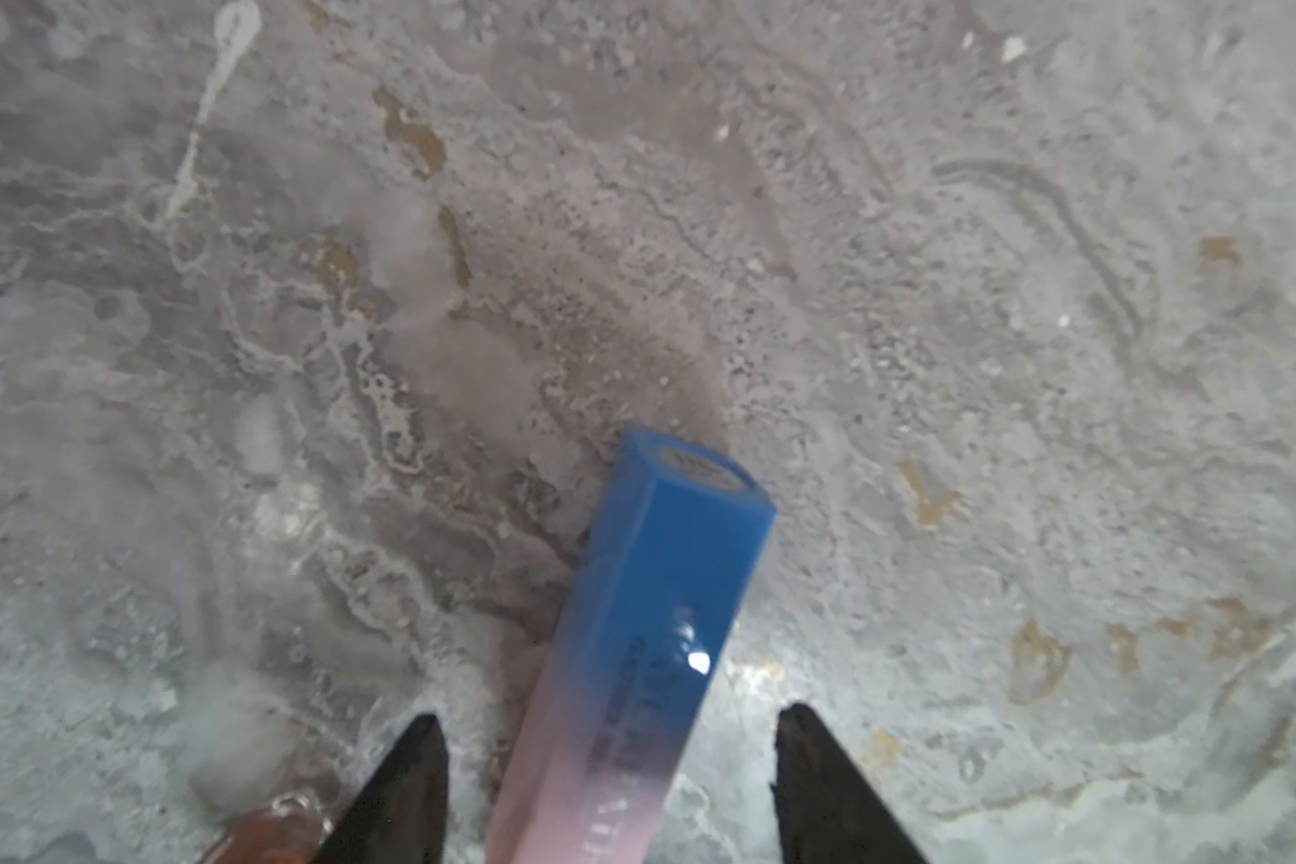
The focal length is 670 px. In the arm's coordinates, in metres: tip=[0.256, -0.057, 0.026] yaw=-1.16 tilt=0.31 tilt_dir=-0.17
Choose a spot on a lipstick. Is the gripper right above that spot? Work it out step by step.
Lipstick: pixel (656, 593)
Going straight down, the gripper lands at: (613, 736)
Error right in the picture: about 0.005 m
Error up in the picture: about 0.024 m
Picture right, in the arm's axes = (cos(yaw), sin(yaw)) = (cos(-1.16), sin(-1.16)) = (0.399, -0.917)
Picture up, in the arm's axes = (-sin(yaw), cos(yaw)) = (0.917, 0.399)
Move = error right * picture right + error up * picture up = 0.005 * (0.399, -0.917) + 0.024 * (0.917, 0.399) = (0.024, 0.005) m
Target = tip + move = (0.256, -0.057) + (0.024, 0.005) = (0.280, -0.052) m
Distance to move = sqrt(0.024^2 + 0.005^2) = 0.025 m
Lined up (within 0.02 m)? 0.025 >= 0.02, so no
